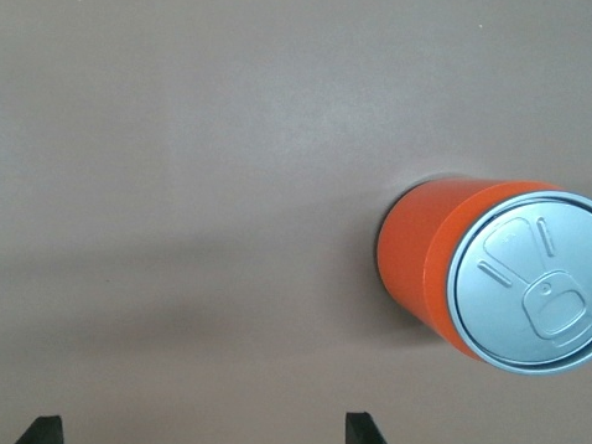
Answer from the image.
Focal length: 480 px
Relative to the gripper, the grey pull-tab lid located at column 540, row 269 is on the right.
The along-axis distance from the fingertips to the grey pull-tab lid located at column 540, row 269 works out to 0.25 meters.
